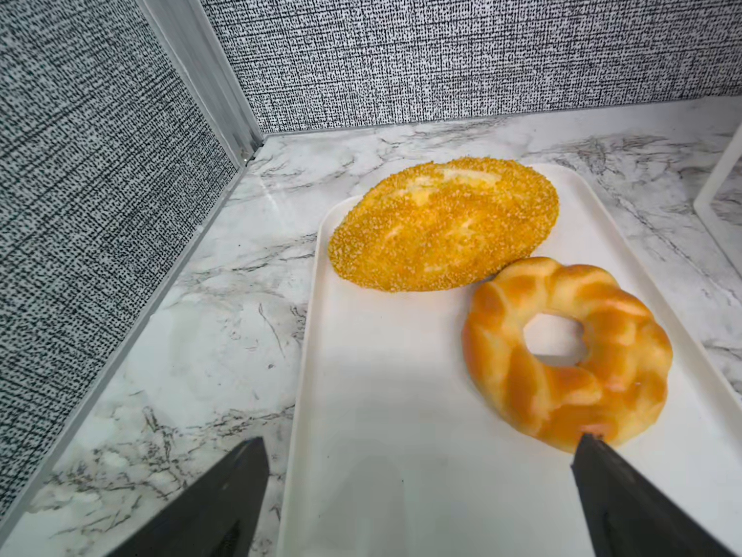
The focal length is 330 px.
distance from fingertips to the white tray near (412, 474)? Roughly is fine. Estimated at 7 centimetres.
